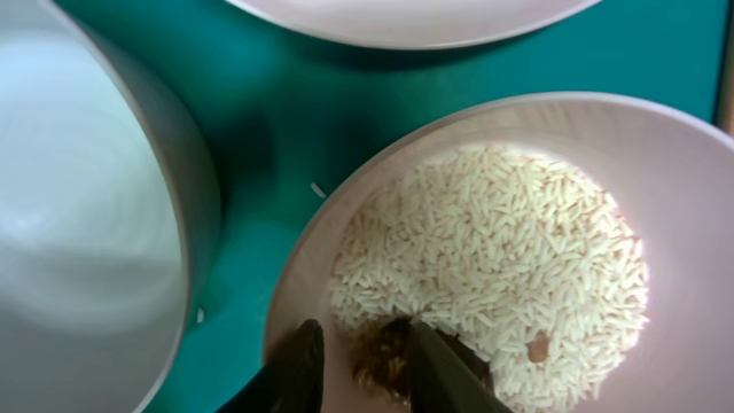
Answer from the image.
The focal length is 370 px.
So how far away from us is the spot at [96, 239] in this picture? Round it. Answer in a sentence.
Answer: The spot at [96, 239] has a depth from the camera of 0.12m.
Can you estimate how far the spot at [161, 295] is from the spot at [453, 87]? Round it. Answer in a sentence.
Answer: Taking depth into account, the spot at [453, 87] and the spot at [161, 295] are 0.12m apart.
What distance is the spot at [430, 87] from the camera at? Round it. Answer in a sentence.
Answer: The distance between the camera and the spot at [430, 87] comes out to 0.11m.
